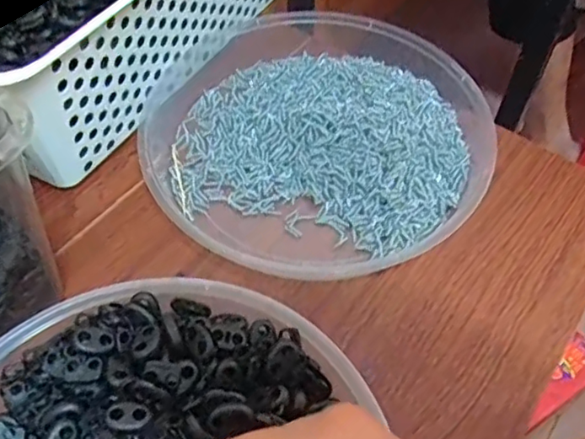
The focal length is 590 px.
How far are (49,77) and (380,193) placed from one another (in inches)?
8.29

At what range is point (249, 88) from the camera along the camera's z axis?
46.0 cm

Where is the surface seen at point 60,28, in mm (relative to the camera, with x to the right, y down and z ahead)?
(-155, -128, 400)

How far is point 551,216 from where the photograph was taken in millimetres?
405

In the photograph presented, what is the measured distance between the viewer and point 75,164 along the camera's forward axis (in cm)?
39.4

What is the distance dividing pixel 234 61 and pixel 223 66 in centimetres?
1.0

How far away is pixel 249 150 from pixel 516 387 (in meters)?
0.227

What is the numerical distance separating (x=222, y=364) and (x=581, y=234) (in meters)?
0.260

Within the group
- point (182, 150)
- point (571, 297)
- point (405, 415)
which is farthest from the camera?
point (182, 150)

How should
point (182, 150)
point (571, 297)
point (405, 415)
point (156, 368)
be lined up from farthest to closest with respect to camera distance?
point (182, 150)
point (571, 297)
point (405, 415)
point (156, 368)

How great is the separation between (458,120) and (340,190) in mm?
111

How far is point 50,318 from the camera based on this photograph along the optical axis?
312 mm

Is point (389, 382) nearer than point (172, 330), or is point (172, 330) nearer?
point (172, 330)

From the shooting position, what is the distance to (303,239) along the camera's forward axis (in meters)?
0.387

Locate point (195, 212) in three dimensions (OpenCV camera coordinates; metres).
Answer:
(-0.065, -0.005, 0.398)

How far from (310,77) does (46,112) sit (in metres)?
0.188

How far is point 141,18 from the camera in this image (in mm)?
376

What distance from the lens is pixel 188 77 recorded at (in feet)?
1.520

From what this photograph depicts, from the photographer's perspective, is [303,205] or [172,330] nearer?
[172,330]

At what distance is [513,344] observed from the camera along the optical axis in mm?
348

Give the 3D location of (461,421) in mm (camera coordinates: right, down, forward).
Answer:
(92, 110, 322)

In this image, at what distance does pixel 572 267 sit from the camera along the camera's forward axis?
1.256 ft
